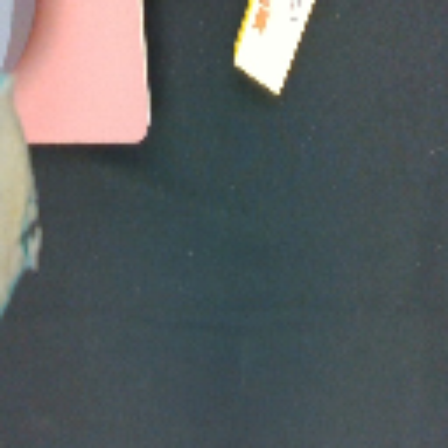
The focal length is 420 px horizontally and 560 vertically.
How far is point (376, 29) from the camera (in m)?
0.280
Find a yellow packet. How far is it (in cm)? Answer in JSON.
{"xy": [278, 40], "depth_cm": 26.5}
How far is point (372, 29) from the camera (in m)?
0.280
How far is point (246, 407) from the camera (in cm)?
36.9
